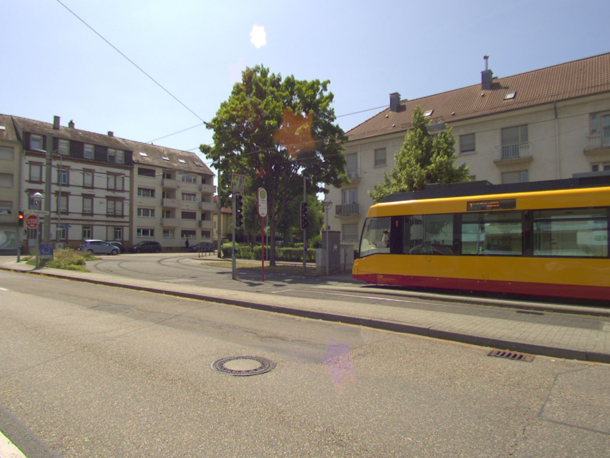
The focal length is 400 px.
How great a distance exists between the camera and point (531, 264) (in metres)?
11.1

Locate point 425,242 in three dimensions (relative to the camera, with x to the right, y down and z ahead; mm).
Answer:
(4425, 497, 15209)

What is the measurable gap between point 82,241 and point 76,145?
14712mm

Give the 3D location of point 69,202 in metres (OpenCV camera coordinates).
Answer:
(-28.67, -3.16, 46.04)

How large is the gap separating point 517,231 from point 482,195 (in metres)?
1.37

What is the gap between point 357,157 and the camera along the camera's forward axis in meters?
33.6

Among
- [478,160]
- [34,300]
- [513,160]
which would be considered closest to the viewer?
[34,300]

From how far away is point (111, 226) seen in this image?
4997 centimetres

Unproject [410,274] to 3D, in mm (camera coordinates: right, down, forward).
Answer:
(3330, 1419, 13019)

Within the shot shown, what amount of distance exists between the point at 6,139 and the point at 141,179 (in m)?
16.1

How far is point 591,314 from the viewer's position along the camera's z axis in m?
9.02

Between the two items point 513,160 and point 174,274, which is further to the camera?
point 513,160

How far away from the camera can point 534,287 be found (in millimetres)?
11078

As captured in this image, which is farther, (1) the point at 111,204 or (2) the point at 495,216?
(1) the point at 111,204

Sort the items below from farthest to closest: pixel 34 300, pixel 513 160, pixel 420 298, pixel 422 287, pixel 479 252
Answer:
pixel 513 160, pixel 422 287, pixel 479 252, pixel 420 298, pixel 34 300

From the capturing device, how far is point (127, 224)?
169ft

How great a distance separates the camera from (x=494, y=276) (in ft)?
38.1

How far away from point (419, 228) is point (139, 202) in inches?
1836

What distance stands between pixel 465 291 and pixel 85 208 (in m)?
48.0

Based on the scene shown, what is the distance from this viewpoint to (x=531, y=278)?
11116 millimetres

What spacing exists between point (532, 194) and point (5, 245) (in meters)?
49.4

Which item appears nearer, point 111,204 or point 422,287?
point 422,287

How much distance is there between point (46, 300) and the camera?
9257 mm
